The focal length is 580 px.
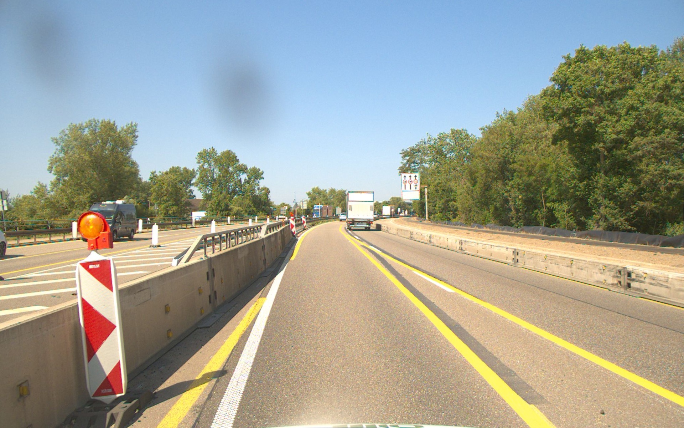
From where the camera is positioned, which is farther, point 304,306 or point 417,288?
point 417,288

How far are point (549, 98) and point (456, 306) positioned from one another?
27415mm

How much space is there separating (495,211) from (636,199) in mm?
20979

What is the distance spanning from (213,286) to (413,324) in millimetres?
3132

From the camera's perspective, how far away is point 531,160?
41.3 meters

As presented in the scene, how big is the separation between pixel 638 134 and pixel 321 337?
27389mm

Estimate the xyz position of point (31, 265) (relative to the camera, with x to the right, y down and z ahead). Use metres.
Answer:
(-12.12, 2.01, 22.08)

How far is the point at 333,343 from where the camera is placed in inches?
271

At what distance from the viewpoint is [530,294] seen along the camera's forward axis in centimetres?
1116

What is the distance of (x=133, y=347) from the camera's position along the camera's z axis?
470 centimetres

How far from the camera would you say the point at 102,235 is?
37669 millimetres

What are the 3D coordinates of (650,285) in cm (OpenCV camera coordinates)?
(560, 131, 1064)

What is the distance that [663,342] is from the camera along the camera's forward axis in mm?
6969

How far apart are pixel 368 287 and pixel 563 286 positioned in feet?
13.8

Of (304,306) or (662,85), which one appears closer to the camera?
(304,306)

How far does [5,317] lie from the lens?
10933mm

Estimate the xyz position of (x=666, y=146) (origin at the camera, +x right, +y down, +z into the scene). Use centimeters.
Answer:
(1672, -318, 3022)

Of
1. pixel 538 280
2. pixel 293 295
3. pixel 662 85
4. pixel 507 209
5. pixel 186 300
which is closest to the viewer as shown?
pixel 186 300

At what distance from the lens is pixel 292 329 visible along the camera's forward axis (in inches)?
307

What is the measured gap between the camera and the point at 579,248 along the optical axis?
2397cm

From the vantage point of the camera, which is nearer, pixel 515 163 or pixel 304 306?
pixel 304 306

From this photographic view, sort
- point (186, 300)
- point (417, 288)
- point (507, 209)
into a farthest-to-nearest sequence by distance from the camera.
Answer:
point (507, 209) > point (417, 288) > point (186, 300)

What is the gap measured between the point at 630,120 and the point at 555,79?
482cm
